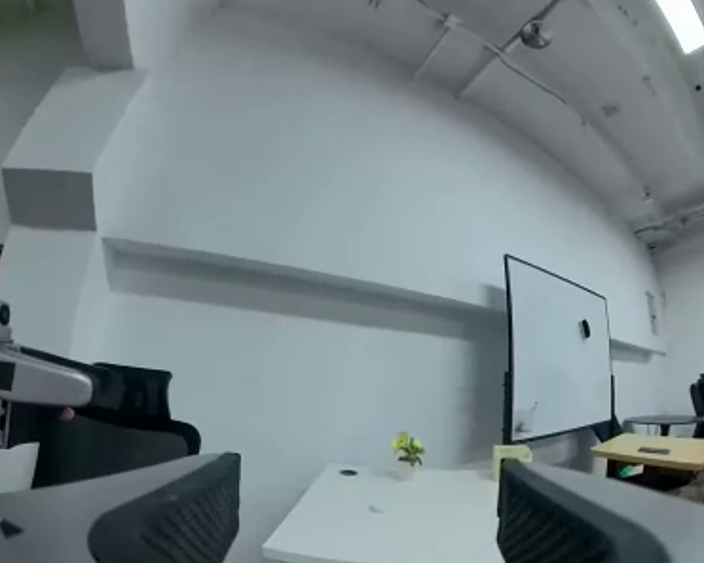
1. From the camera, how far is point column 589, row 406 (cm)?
135.4
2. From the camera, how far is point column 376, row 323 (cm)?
130.8
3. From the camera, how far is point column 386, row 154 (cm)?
148.7
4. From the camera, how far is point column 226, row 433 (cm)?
94.0
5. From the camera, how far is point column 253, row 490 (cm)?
90.1
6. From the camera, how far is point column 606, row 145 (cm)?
214.0
